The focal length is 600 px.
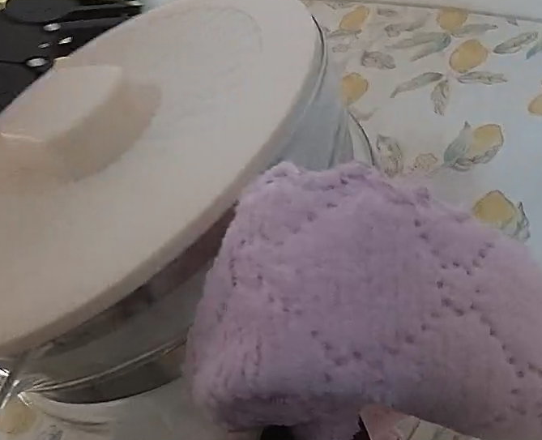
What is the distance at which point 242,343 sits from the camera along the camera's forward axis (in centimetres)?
9.3

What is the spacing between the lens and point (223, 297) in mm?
99

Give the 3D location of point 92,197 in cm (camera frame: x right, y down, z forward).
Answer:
(-4.6, -0.6, 15.1)

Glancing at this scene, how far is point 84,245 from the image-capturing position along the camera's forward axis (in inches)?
5.47

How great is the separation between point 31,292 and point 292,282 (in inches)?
2.92

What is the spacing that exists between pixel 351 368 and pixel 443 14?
45.0 cm

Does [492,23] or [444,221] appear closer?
[444,221]

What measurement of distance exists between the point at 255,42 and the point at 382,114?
0.263m

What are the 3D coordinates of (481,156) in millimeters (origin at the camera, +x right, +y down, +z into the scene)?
(122, -39, 338)

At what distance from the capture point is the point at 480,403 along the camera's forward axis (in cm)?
8.9

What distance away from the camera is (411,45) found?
1.499 feet

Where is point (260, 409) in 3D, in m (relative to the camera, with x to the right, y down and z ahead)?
(-0.002, 0.030, 0.092)

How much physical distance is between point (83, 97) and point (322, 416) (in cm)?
11.4

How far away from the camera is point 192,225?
12.9 centimetres

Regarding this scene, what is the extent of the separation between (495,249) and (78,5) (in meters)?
0.310

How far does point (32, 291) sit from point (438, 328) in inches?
3.77

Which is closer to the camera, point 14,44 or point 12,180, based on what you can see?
point 12,180

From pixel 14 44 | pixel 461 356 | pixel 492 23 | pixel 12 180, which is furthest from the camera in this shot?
pixel 492 23

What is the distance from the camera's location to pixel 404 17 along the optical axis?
492 millimetres

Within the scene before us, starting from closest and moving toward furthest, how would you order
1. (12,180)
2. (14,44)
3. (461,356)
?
(461,356)
(12,180)
(14,44)

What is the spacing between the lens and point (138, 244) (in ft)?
0.428

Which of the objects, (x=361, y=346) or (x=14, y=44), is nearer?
(x=361, y=346)

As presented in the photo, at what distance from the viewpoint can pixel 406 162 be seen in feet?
1.185
